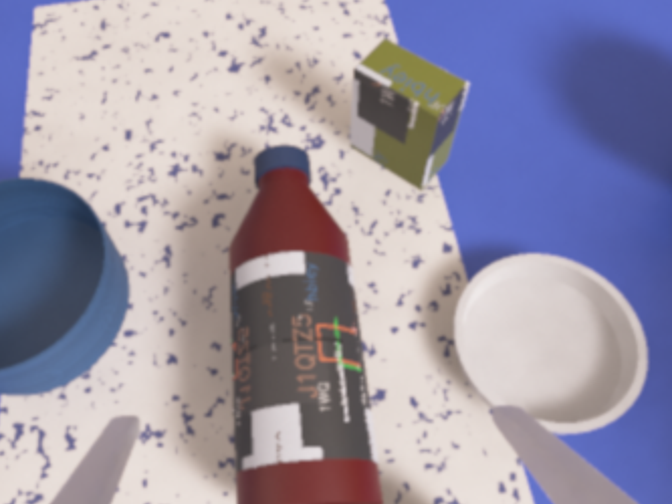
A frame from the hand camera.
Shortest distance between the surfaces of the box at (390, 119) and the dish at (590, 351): 6 centimeters
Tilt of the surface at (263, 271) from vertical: 67°
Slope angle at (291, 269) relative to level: 2°
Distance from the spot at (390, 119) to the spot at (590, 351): 15 centimeters
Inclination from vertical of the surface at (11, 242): 90°
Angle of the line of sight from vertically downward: 26°
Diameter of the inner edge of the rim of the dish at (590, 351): 8 centimeters
